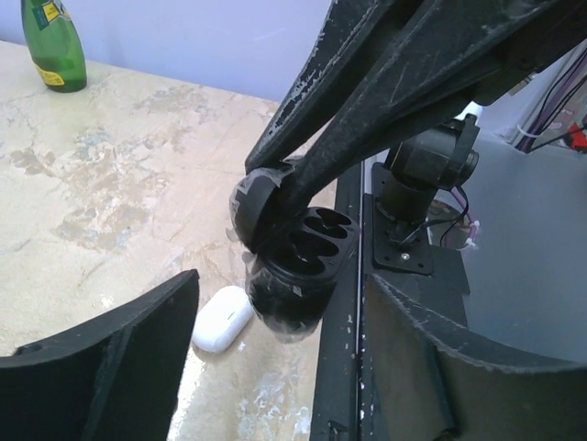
- What's the distance between the gripper's fingertips and the small black hinged oval holder located at (x=307, y=253)? Roughly is fine. Answer in a sentence.
- It measures 2in.
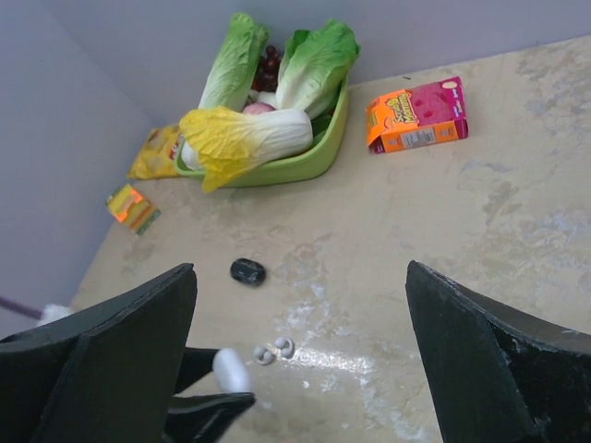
- What's the distance between the gripper's fingertips and the charging case located at (x=231, y=369)? Roughly is fine. Answer in a sentence.
- It measures 10in.
